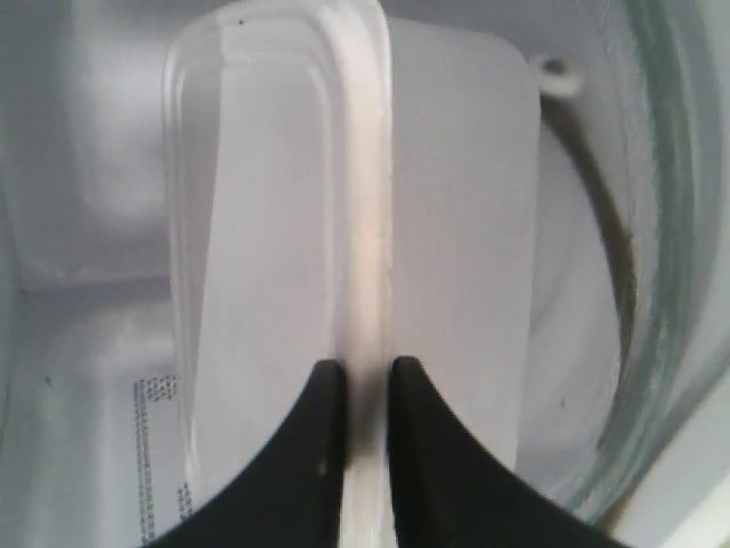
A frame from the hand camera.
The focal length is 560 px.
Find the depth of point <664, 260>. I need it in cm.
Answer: 13.4 cm
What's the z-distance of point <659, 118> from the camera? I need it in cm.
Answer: 13.1 cm
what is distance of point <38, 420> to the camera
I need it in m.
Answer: 0.273 m
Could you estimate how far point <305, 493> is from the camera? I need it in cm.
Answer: 7.0 cm
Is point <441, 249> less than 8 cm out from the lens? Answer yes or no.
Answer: No
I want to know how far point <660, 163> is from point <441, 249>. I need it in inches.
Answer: 2.2 in
